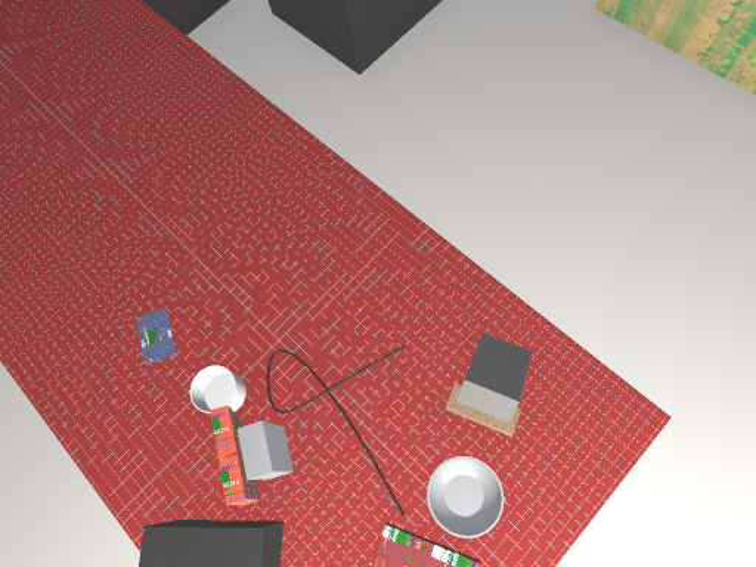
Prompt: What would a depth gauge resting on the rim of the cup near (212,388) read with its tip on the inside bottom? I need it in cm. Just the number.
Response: 4.4

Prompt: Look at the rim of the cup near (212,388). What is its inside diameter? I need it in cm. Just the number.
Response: 6.7

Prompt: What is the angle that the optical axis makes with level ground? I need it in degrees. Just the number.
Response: 69

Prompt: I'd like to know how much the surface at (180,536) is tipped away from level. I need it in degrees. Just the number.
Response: 0

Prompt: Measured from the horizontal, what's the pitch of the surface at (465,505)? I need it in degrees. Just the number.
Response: 0

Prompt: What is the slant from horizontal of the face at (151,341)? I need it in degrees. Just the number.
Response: 0

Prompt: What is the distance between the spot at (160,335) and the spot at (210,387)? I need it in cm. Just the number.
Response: 13.5

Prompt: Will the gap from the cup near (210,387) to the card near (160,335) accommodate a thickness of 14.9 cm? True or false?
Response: False

